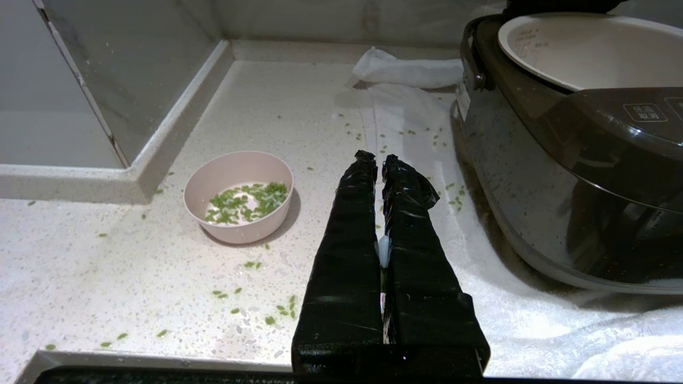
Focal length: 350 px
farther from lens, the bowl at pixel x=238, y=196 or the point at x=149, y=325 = bowl at pixel x=238, y=196
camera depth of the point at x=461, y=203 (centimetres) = 43.0
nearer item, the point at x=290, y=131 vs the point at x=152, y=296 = point at x=152, y=296
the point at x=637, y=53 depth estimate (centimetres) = 42.9
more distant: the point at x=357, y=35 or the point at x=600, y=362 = point at x=357, y=35
